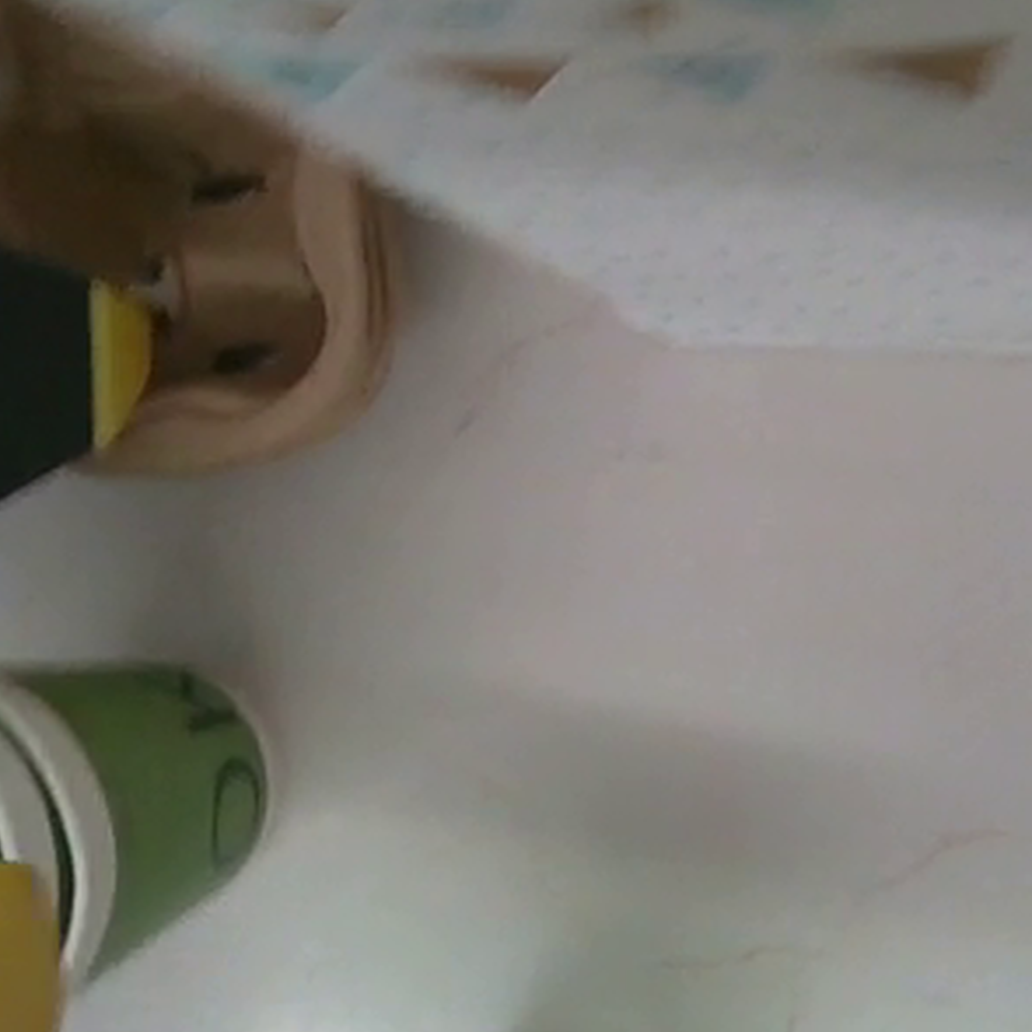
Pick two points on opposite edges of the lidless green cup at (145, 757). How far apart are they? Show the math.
True span ≈ 6.0 cm
Edge pixels: (113, 664), (195, 902)
Span in pixels = √((195 − 113)² + (902 − 664)²) = 252 px
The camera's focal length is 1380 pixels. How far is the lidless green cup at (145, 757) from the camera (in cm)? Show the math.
Depth = focal length × true span / span in pixels = 1380 × 6.0 / 252 = 32.9 cm
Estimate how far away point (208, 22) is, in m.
0.124
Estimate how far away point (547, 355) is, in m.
0.364
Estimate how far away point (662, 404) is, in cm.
35.6
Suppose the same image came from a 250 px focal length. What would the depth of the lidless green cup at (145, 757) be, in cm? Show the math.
Depth = focal length × true span / span in pixels = 250 × 6.0 / 252 = 6.0 cm
